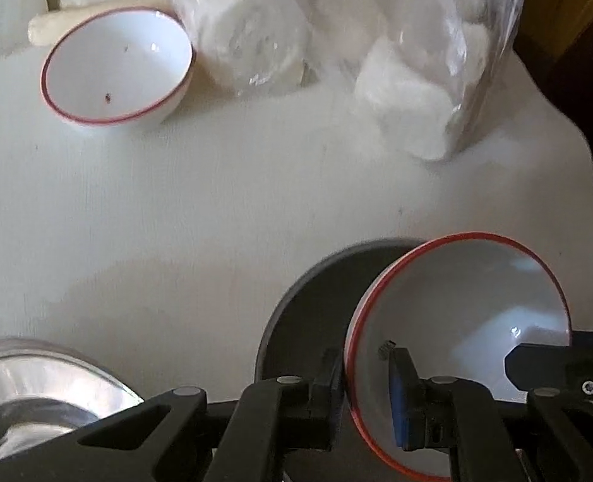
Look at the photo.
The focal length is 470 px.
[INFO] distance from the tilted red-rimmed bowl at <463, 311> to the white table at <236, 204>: 134 mm
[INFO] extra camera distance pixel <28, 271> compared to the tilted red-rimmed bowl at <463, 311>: 52 mm
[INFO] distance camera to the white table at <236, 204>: 250 mm
